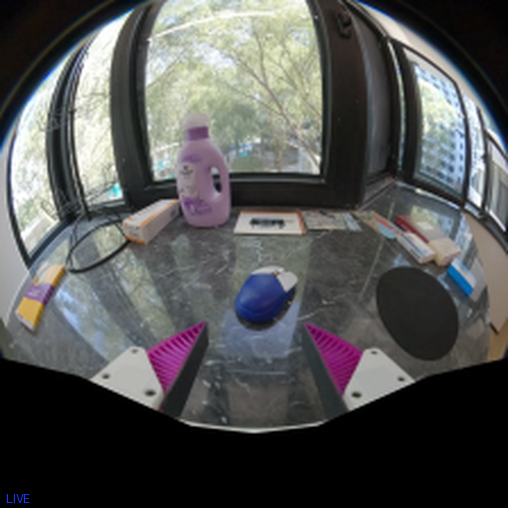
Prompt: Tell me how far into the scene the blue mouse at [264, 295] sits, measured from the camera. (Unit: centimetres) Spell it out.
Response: Twenty-five centimetres

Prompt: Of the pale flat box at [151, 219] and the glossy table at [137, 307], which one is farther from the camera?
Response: The pale flat box

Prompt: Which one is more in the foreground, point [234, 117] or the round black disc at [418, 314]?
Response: The round black disc at [418, 314]

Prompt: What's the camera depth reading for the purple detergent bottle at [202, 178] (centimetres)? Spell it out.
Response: Forty-one centimetres

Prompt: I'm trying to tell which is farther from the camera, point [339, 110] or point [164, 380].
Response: Point [339, 110]

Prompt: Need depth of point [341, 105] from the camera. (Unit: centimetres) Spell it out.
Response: Thirty-four centimetres

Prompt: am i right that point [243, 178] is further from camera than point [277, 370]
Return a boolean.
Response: True

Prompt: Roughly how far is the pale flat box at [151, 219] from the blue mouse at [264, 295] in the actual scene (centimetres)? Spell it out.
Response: Thirty-four centimetres

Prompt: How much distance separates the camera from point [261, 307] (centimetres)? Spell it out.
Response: Twenty-five centimetres

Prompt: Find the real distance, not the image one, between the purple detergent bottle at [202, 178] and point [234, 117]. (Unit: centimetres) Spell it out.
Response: Twenty-two centimetres

